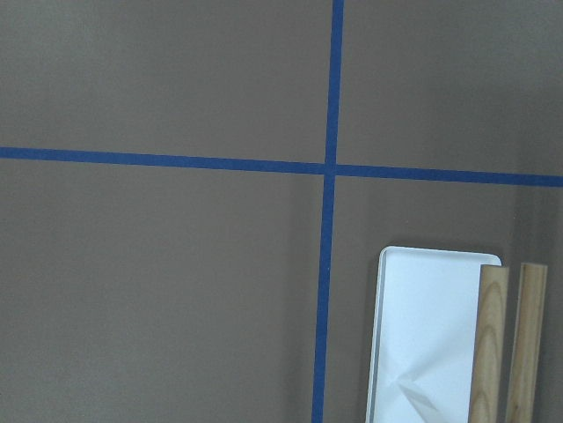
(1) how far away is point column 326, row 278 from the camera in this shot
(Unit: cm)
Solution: 36.7 cm from the camera.
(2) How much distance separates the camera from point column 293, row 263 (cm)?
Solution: 36.7 cm, roughly.
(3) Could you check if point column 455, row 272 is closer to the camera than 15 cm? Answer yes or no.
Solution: no
